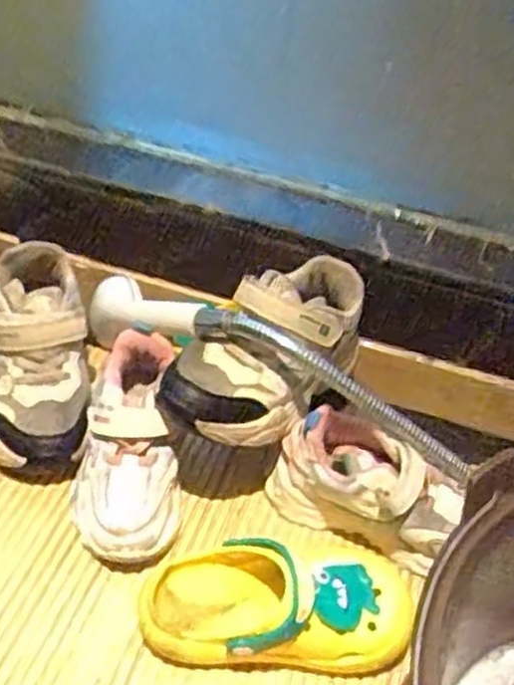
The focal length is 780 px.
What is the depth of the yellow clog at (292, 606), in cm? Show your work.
Edges: (139, 596), (414, 614)
Physical size ≈ 17.9 cm
Apparent size = √((414 - 139)² + (614 - 596)²) = 276 px
Depth = focal length · physical size / apparent size = 780 · 17.9 / 276 = 50.6 cm
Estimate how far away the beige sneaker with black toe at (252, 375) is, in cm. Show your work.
Edges: (348, 263), (201, 436)
Physical size ≈ 16.7 cm
Apparent size = √((348 - 201)² + (436 - 263)²) = 227 px
Depth = focal length · physical size / apparent size = 780 · 16.7 / 227 = 57.4 cm
